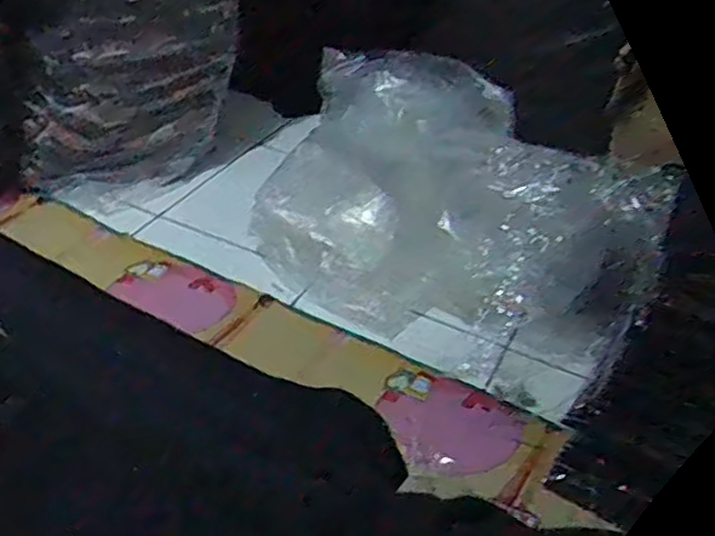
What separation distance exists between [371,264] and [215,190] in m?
0.323

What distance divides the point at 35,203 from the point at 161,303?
0.930ft

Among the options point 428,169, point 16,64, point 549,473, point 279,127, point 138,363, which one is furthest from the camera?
point 279,127

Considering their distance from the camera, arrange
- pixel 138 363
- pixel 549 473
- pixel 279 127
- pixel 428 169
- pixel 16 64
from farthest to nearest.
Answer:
pixel 279 127, pixel 428 169, pixel 16 64, pixel 549 473, pixel 138 363

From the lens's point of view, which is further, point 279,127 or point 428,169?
point 279,127

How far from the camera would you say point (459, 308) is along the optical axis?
107.0 cm

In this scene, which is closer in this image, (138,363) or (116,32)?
(138,363)

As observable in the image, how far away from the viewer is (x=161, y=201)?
1.316m

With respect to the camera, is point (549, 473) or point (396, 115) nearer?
point (549, 473)

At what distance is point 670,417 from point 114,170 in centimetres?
94.5

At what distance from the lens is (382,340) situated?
1.116 m

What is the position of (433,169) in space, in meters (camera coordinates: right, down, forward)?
(0.132, -0.172, 1.336)

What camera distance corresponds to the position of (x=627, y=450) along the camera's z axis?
2.601ft

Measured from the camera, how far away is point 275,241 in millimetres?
1152

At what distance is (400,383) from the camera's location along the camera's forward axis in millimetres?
999

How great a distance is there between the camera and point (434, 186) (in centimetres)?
137.5

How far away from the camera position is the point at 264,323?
108.9cm

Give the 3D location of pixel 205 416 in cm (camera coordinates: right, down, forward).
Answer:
(-9.7, 9.4, 48.8)

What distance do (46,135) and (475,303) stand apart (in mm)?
741

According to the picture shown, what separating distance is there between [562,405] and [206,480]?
0.603 meters

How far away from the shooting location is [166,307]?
3.726ft

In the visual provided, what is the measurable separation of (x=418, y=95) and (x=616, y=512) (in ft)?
2.711

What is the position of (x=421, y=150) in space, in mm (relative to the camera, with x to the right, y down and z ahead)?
(110, -203, 1330)
